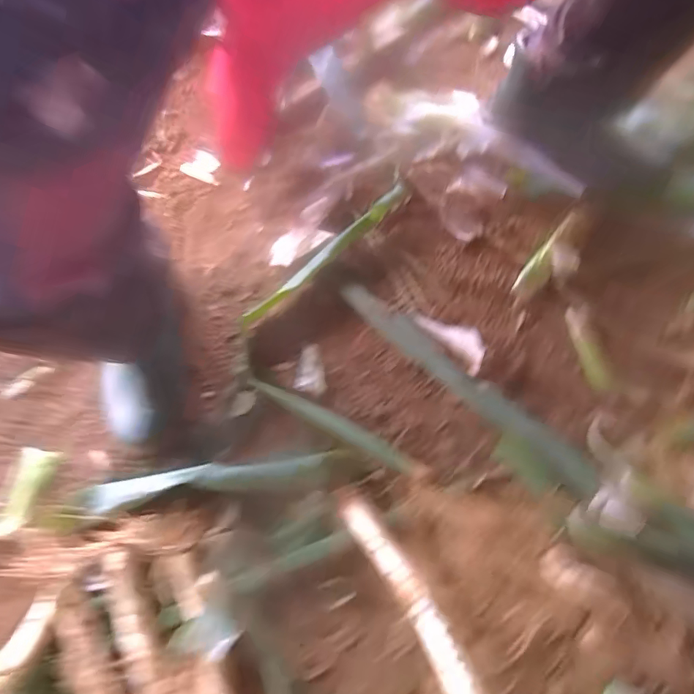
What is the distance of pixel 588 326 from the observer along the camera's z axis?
20.92 inches

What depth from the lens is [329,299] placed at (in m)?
0.570

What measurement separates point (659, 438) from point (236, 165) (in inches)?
22.84

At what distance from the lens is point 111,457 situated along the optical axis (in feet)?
1.685

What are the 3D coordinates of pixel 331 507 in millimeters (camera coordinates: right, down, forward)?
(-15, 152, 461)

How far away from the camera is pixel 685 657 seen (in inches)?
12.01

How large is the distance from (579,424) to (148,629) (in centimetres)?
45.0

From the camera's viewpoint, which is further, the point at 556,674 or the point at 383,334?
the point at 383,334

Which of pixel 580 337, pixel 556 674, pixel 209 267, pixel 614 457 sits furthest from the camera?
pixel 209 267

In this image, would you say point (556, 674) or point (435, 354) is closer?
point (556, 674)

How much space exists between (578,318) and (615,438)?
135 mm

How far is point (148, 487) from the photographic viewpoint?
46.4cm

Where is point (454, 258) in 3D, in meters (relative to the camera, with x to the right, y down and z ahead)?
(0.128, -0.105, 0.579)

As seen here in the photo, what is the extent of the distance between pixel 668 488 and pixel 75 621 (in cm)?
55.0

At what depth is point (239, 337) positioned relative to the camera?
553 mm

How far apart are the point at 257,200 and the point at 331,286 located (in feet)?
0.540

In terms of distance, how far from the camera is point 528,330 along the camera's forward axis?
543mm

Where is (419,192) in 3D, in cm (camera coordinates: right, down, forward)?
(9.2, -19.4, 61.3)

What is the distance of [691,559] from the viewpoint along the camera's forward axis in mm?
407

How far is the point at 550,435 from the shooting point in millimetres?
497

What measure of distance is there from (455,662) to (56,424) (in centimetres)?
45.5

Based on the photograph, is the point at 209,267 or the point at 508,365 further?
the point at 209,267

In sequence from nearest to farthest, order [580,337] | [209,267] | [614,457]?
[614,457], [580,337], [209,267]
